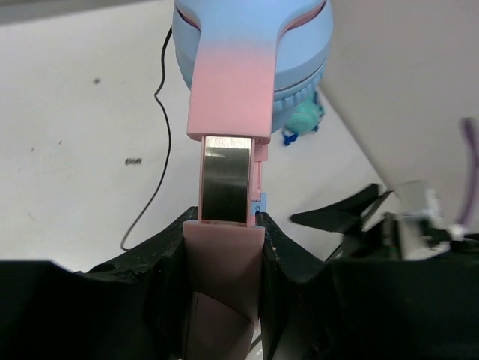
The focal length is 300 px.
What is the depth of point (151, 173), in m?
0.533
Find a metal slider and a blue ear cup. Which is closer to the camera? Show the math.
Metal slider: at (227, 155), depth: about 9.9 cm
Blue ear cup: at (303, 48), depth: about 11.9 cm
Compare the depths: 9.9 < 11.9
Closer: metal slider
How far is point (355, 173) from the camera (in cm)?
77.8
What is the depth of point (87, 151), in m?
0.495
